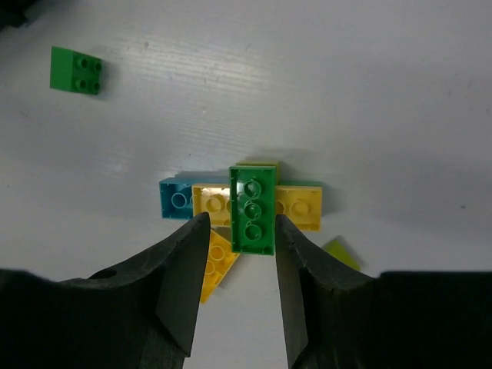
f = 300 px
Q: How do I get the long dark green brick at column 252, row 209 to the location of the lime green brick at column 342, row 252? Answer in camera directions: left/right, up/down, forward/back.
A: 7.3 cm right / 3.8 cm down / 2.9 cm forward
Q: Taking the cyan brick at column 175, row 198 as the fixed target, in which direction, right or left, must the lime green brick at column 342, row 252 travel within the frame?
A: Left
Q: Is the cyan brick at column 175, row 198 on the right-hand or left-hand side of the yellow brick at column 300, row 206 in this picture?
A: Left
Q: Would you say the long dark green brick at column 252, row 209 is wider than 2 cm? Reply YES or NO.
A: YES
